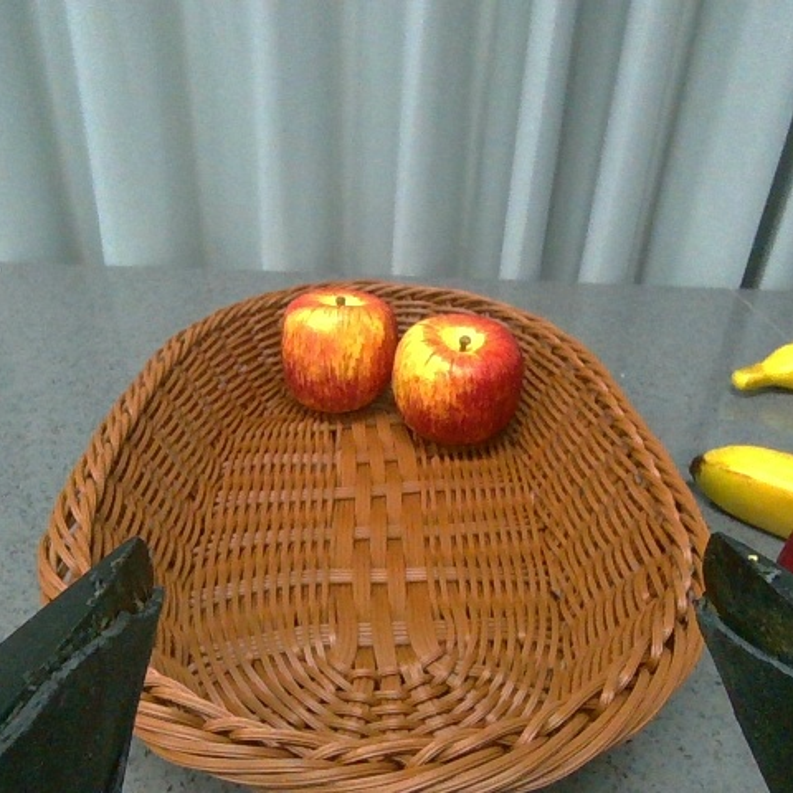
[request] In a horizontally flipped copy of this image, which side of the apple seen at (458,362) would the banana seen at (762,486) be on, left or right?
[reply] left
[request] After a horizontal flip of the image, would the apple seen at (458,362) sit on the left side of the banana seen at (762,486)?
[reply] no
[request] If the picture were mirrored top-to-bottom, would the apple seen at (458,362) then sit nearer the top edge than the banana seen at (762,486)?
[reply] no
